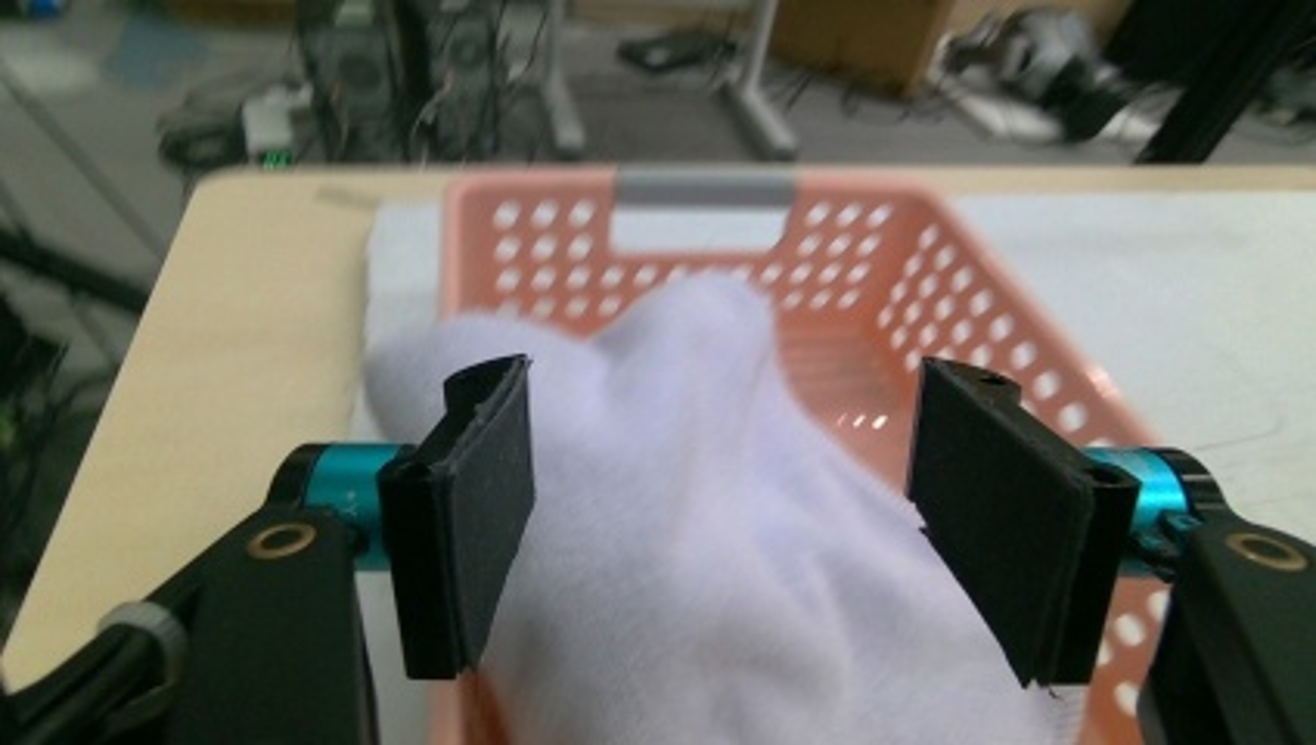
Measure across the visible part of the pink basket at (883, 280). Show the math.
Physical size: about 24.4 cm
Edge pixels: (482, 174), (1135, 421)
Size in pixels = sqrt((1135 - 482)^2 + (421 - 174)^2) = 698 px
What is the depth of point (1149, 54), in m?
2.68
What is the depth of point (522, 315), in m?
0.30
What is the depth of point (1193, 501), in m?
0.07
